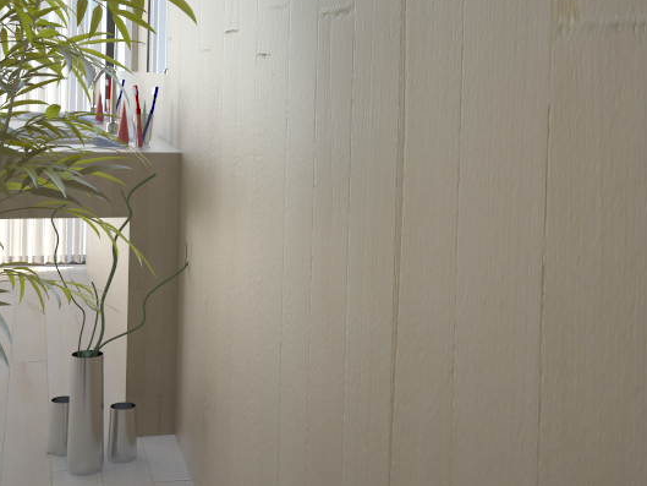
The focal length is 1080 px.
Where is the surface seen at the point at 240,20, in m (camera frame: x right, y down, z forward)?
(-0.16, -0.44, 2.10)

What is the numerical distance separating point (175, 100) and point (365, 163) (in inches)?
73.3

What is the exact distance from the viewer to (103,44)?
1507 centimetres

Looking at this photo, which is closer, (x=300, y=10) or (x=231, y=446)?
(x=300, y=10)

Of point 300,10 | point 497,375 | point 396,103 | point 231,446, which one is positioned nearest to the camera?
point 497,375

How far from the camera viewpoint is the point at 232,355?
7.21 ft

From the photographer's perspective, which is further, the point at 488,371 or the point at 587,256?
the point at 488,371

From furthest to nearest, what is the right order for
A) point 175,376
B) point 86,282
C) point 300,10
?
point 86,282 → point 175,376 → point 300,10

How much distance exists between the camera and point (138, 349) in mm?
3020

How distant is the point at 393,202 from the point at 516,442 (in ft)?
1.21

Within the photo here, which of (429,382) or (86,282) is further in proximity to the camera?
(86,282)

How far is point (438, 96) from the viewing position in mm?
1067

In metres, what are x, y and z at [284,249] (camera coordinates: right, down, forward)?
(-0.06, 0.01, 1.75)

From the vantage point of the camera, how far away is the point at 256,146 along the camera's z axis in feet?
6.43

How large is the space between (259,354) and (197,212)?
80 cm

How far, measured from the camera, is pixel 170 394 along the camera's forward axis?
306cm

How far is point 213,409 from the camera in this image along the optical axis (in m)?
2.44

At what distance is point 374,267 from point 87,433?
5.48 feet

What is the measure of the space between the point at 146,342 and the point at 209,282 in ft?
2.00

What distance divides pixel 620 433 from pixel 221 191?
64.5 inches

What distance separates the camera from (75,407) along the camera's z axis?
9.06 ft

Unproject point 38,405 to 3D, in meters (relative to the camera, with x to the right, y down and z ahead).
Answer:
(-0.84, 0.47, 3.31)

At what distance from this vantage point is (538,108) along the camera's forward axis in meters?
0.85
